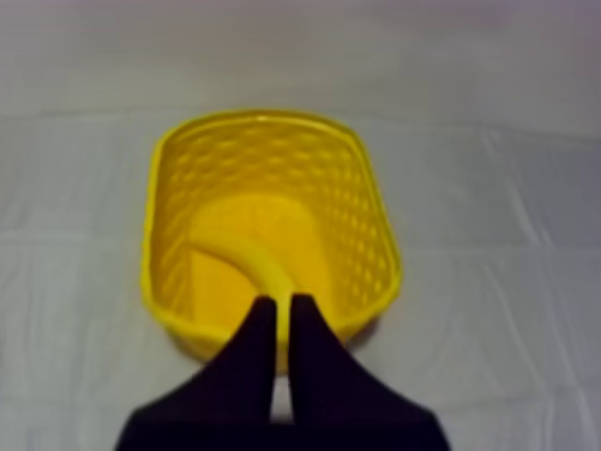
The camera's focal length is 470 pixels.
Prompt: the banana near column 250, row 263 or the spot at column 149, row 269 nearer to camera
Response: the spot at column 149, row 269

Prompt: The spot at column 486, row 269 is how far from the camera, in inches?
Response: Approximately 18.0 in.

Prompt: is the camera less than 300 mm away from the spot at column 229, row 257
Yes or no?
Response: No

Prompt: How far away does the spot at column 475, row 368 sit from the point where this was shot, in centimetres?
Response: Close to 38.9 cm.

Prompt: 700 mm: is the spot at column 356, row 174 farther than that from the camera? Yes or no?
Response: No

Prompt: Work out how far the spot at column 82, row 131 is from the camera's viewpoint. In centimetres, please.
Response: About 51.5 cm.

